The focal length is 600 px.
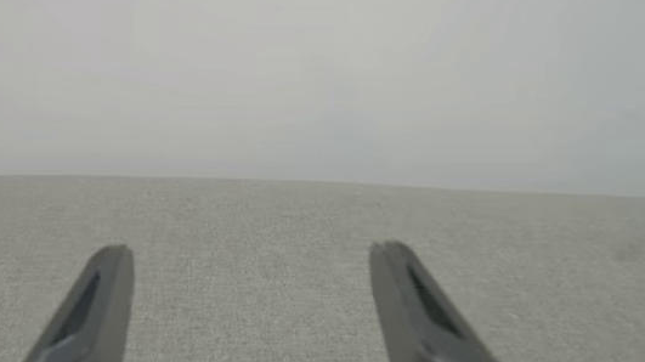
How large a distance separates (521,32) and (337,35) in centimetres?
19.6

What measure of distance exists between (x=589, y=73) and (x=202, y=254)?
0.506 metres

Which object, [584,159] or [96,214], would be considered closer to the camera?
[96,214]

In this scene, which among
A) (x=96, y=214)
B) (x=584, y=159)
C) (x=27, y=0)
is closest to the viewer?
(x=96, y=214)

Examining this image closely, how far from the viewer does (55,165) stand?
0.615 meters

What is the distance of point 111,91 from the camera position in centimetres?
59.2

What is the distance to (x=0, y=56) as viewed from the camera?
55.5cm

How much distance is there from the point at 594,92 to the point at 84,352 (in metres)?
0.714

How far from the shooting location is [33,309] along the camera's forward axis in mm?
319

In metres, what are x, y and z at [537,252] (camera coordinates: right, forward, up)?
(0.140, 0.418, -0.047)

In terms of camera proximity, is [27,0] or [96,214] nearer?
[96,214]

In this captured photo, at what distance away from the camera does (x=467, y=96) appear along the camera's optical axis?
26.41 inches

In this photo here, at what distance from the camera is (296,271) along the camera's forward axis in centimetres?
37.1

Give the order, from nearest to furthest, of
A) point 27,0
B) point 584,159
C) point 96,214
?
point 96,214 → point 27,0 → point 584,159

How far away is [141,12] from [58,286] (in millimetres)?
321

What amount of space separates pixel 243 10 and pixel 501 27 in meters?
0.269

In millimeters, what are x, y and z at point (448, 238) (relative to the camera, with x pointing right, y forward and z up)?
(84, 424, -39)

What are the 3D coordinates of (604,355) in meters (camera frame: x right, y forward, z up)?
(0.145, 0.331, -0.091)

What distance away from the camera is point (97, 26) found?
56.0 centimetres

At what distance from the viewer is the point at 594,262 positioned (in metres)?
0.415

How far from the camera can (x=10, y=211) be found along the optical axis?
414 mm

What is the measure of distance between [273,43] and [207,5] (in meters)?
0.077
